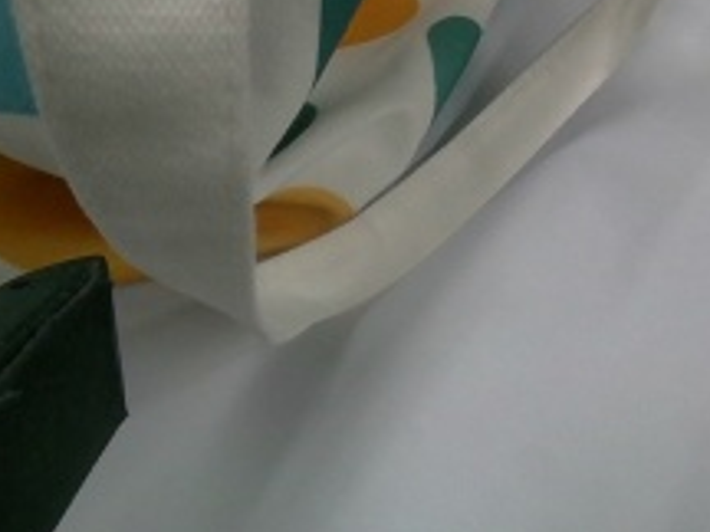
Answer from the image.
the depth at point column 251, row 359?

19 centimetres.

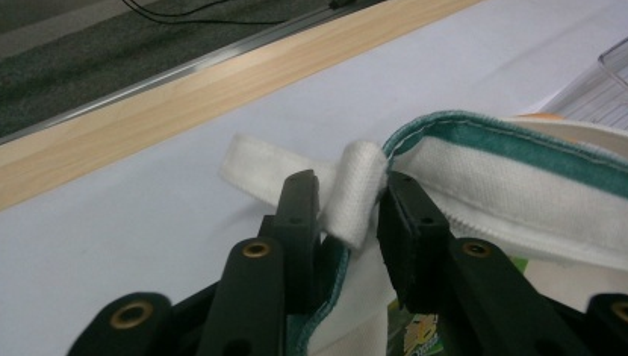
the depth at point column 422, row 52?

34 centimetres.

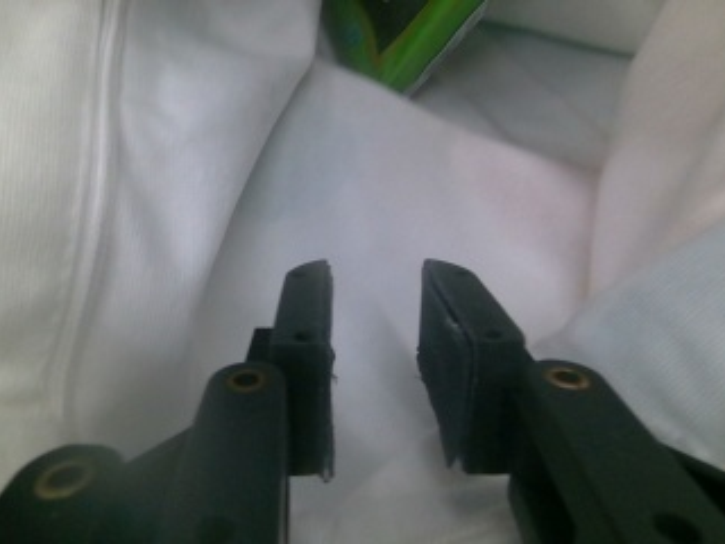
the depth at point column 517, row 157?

17 centimetres.

